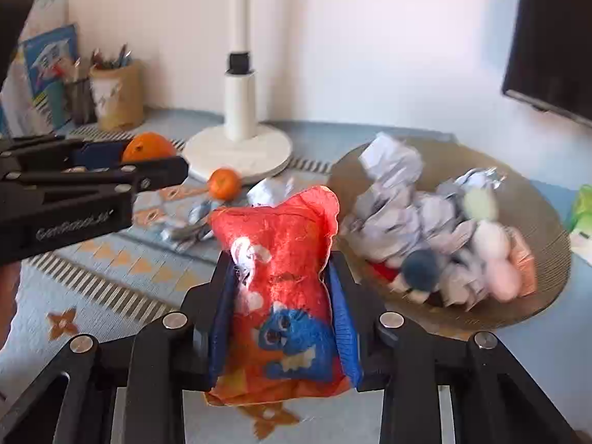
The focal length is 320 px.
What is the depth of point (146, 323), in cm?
23.7
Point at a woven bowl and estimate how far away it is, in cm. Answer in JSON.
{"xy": [521, 205], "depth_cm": 29.5}
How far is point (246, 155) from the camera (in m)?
0.439
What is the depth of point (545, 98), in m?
0.289
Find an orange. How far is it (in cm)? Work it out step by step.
Location: (224, 181)
Opposite edges: (207, 184), (240, 184)
Size in the image = 240 - 207 = 33 px
True size ~ 4.0 cm
Distance = focal length * true size / size in the image = 320 * 4.0 / 33 = 38.8 cm
